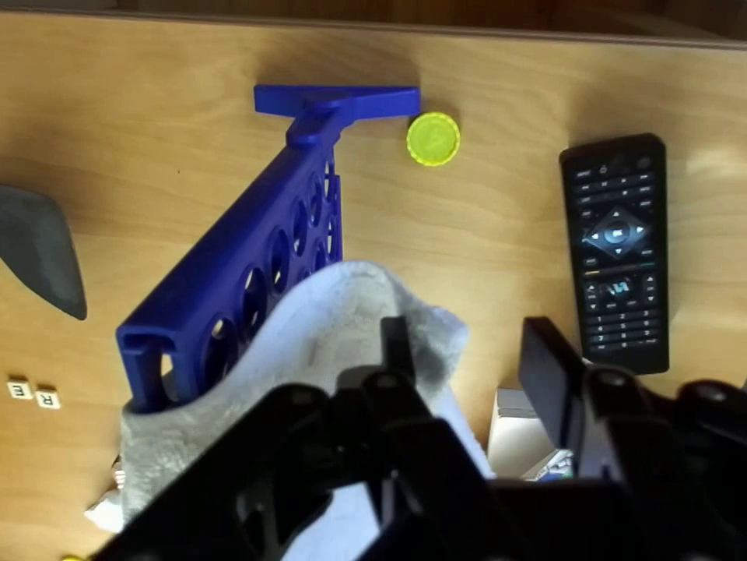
Set the gripper width for the yellow disc at (432, 135): how wide is it in inches?

About 1.3 inches.

Tell me the distance from the viewpoint to the yellow disc at (432, 135). Measure in inches.

About 13.6 inches.

The blue rack — depth in inches?

About 8.1 inches.

Between the yellow disc at (432, 135) and the blue rack at (272, 240), what's the distance in inches?

About 6.9 inches.

